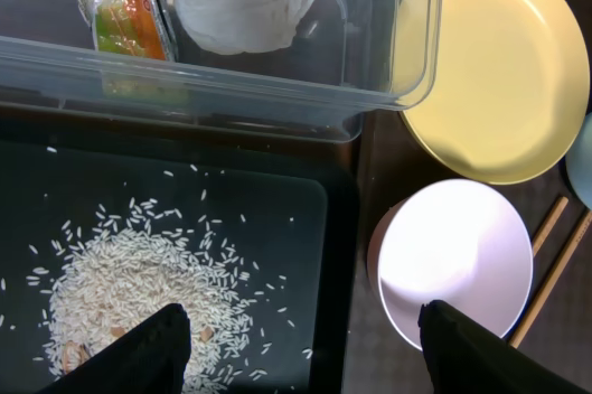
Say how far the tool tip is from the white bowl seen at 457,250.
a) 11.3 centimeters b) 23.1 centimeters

b)

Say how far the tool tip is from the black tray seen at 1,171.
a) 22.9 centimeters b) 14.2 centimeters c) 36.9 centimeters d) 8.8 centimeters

a)

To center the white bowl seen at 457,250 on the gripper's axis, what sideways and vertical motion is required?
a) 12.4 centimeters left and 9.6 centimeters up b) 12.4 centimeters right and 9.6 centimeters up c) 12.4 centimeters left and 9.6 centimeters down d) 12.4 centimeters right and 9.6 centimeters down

d)

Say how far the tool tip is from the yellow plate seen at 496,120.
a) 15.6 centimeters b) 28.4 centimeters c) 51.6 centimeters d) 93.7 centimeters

b)

